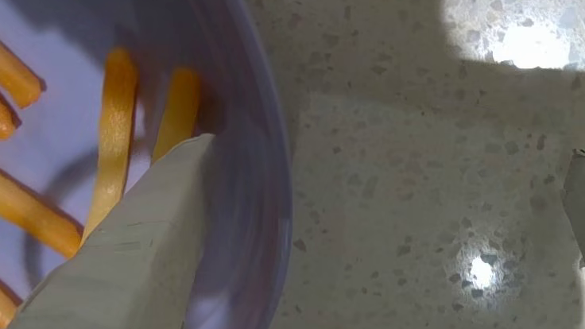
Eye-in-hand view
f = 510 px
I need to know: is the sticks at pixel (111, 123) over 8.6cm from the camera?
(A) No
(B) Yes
(B) Yes
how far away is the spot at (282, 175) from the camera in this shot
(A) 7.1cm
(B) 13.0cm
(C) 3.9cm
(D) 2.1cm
(B) 13.0cm
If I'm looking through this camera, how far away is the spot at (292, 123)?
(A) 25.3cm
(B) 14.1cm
(B) 14.1cm
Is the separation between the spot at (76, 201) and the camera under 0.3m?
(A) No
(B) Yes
(B) Yes
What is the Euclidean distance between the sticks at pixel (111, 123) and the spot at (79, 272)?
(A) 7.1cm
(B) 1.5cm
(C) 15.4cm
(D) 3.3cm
(A) 7.1cm
